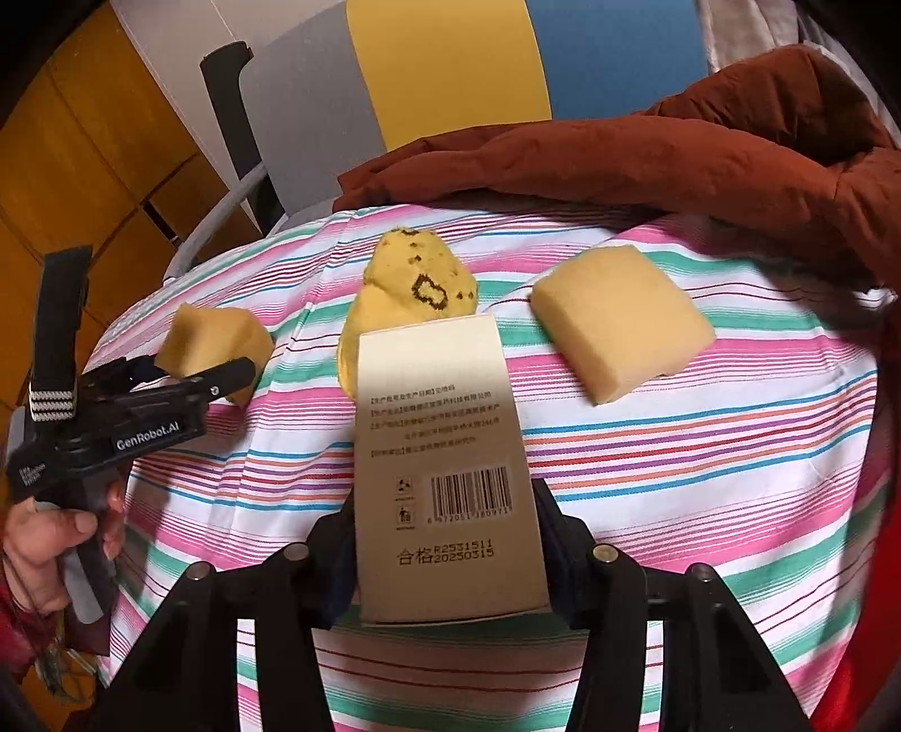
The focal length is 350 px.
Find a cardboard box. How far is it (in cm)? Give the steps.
Position in the image: (445, 468)
Edges: (354, 483), (526, 460)
Size in the image = √((526 − 354)² + (483 − 460)²) = 174 px
Actual size ≈ 4.8 cm
Distance = focal length × actual size ÷ size in the image = 350 × 4.8 ÷ 174 = 9.7 cm
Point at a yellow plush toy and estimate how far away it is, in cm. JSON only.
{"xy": [417, 281], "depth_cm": 12.5}
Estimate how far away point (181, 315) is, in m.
0.18
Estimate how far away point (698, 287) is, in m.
0.15
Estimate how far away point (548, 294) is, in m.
0.14
